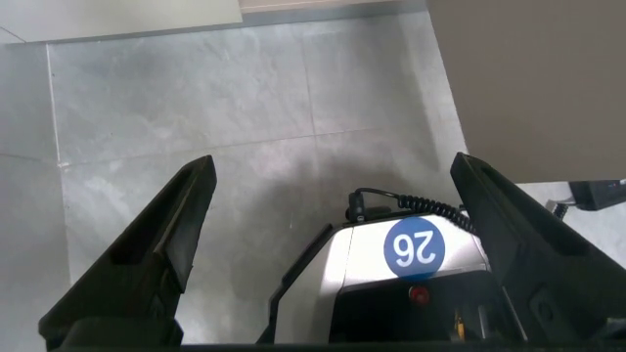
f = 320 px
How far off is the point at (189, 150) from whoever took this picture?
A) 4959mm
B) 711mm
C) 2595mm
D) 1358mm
B) 711mm
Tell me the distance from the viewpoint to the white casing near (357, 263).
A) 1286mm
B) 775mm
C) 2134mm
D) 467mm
D) 467mm
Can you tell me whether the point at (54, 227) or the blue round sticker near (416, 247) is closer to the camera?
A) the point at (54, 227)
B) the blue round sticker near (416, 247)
B) the blue round sticker near (416, 247)
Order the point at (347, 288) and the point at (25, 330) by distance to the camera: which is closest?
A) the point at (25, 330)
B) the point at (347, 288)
B) the point at (347, 288)
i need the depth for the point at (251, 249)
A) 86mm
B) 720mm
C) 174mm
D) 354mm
B) 720mm
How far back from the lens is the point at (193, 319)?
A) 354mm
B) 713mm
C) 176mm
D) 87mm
B) 713mm
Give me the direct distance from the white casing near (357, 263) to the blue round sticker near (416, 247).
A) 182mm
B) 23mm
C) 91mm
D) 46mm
C) 91mm
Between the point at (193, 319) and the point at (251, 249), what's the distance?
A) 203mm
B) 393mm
A) 203mm
